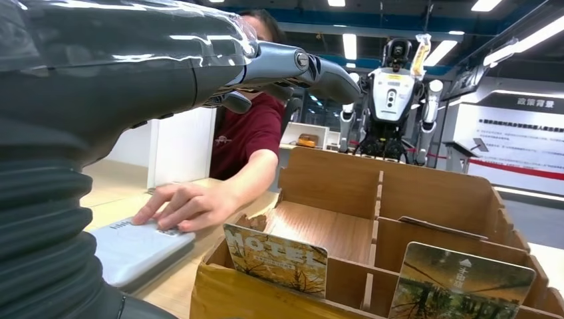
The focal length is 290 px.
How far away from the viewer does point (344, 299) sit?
0.178m
